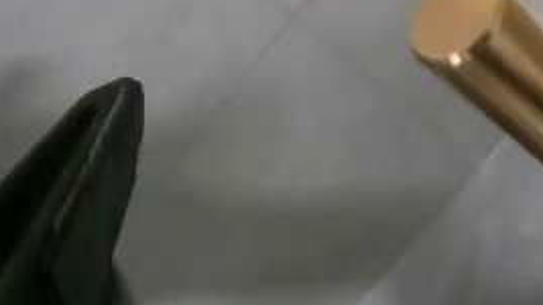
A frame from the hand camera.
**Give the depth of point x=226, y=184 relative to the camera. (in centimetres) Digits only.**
75.9

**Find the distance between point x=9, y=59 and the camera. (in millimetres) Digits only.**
597

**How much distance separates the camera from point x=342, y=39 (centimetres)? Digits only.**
68.1

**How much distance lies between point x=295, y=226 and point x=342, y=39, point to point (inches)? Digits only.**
10.1

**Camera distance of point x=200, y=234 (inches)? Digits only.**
30.9

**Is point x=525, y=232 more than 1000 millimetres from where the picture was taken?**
no

